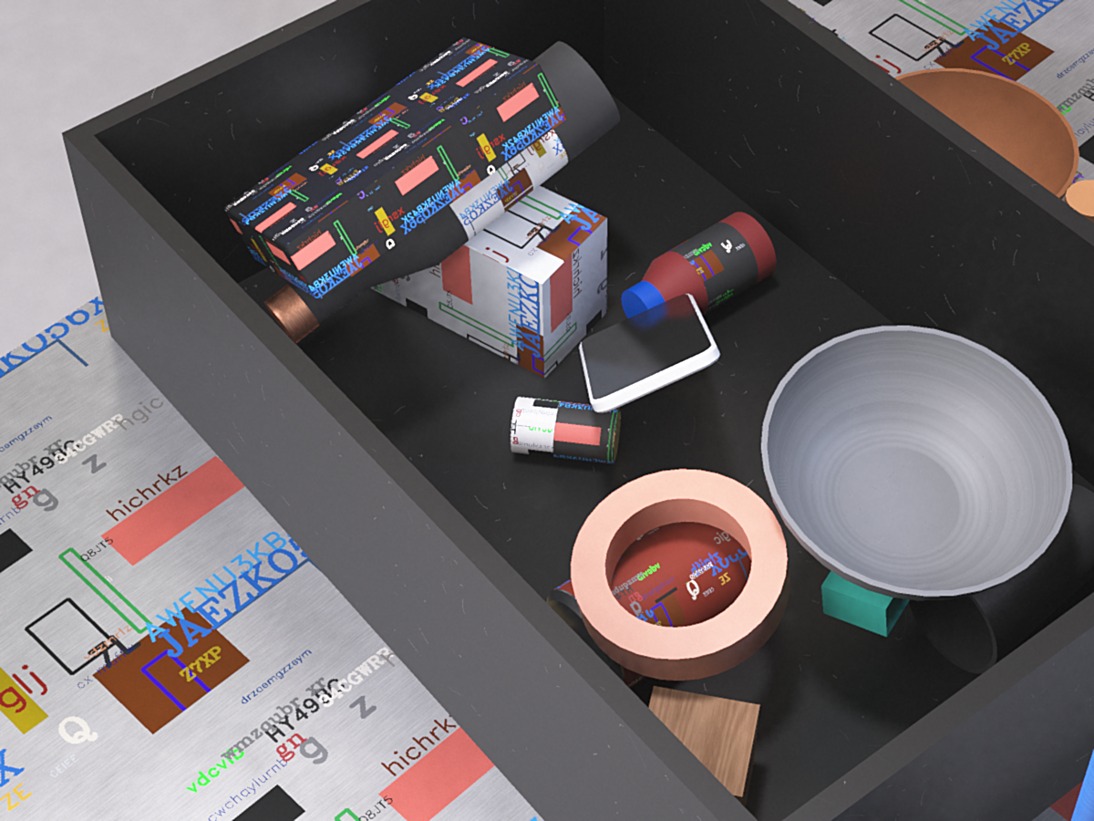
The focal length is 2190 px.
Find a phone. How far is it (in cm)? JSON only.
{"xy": [646, 353], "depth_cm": 123.3}
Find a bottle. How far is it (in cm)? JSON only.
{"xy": [706, 266], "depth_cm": 134.3}
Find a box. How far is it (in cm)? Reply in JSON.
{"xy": [395, 165], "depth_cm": 117.9}
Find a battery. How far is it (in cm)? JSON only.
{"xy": [564, 431], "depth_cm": 127.6}
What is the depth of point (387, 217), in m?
1.185
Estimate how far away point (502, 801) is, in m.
1.150
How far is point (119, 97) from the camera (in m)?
2.792
